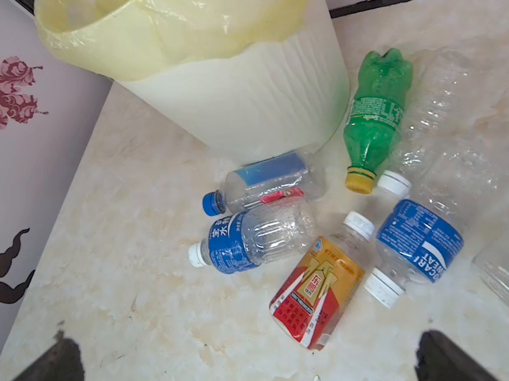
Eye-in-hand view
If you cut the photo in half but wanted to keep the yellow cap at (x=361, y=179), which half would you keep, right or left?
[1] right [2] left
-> 1
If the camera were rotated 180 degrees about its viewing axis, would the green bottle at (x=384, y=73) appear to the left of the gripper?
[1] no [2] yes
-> 2
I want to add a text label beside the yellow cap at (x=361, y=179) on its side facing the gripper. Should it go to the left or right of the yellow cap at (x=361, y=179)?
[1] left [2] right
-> 1
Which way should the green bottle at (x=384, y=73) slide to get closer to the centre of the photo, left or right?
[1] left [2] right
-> 1
